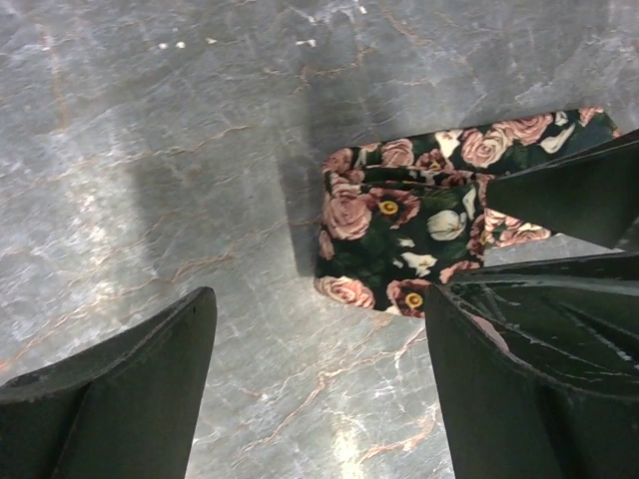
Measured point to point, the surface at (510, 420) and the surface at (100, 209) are 18.1 centimeters apart.
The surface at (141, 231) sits 20.0 centimeters from the camera.
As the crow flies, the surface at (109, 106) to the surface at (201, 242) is 7.2 centimeters.
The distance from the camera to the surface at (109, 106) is 18.6 centimeters.
